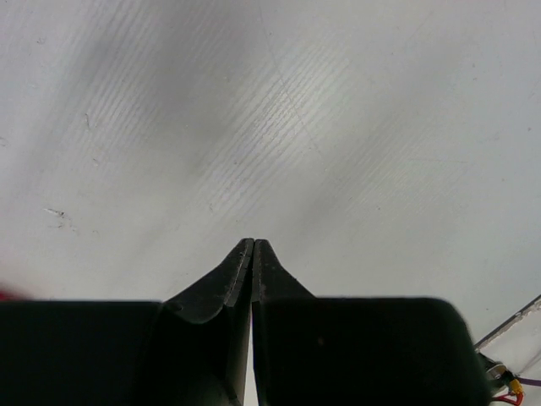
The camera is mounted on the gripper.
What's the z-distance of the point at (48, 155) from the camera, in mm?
171 mm
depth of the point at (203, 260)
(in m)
0.226 m
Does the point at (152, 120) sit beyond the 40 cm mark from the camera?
no
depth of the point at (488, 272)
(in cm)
30.2 cm
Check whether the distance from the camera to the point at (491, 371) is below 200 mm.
no
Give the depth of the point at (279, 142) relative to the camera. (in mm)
195 mm
